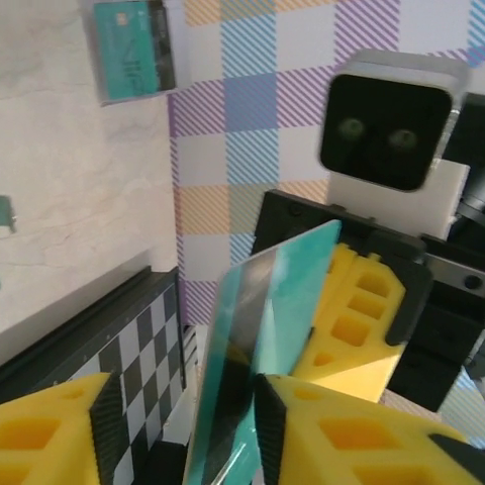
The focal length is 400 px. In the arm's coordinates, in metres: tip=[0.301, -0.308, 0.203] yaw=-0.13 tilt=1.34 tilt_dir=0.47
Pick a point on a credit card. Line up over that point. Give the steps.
Credit card: pixel (272, 333)
Where the gripper would land: (188, 393)
Gap right in the image: about 0.005 m
Gap up in the image: about 0.014 m
Image right, in the arm's axes = (cos(yaw), sin(yaw)) = (cos(-0.13), sin(-0.13)) = (0.992, -0.130)
Image up, in the arm's axes = (-sin(yaw), cos(yaw)) = (0.130, 0.992)
Move = gap right * image right + gap up * image up = 0.005 * (0.992, -0.130) + 0.014 * (0.130, 0.992) = (0.007, 0.013) m
Goal = tip + move = (0.301, -0.308) + (0.007, 0.013) = (0.308, -0.295) m
Length of the move = sqrt(0.007^2 + 0.013^2) = 0.015 m
Already lined up (within 0.02 m)? 0.015 < 0.02, so yes
